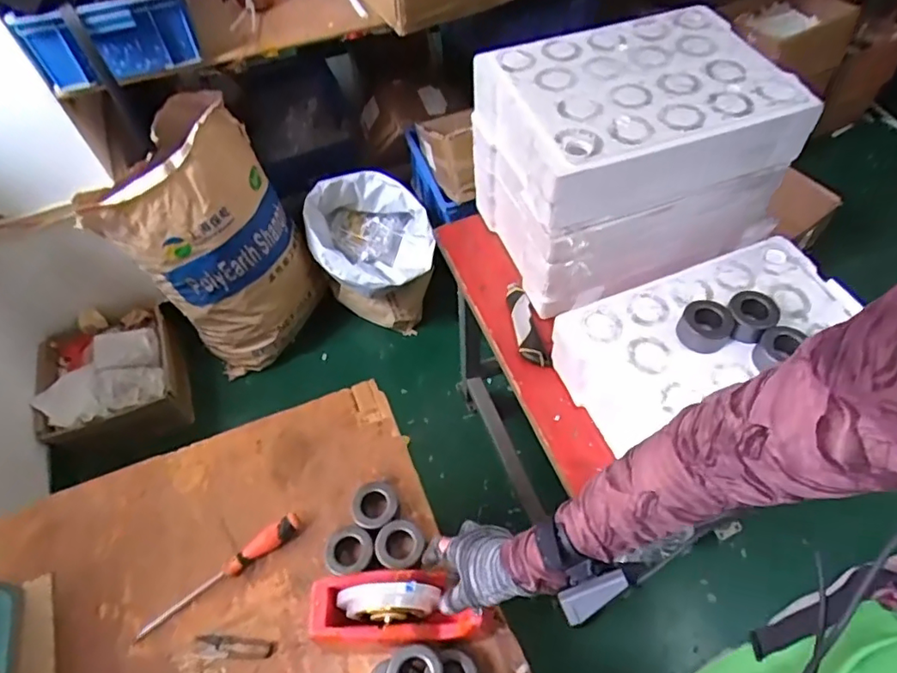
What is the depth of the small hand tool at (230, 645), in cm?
67.8
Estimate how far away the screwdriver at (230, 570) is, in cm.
71.1
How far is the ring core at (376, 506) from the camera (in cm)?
74.8
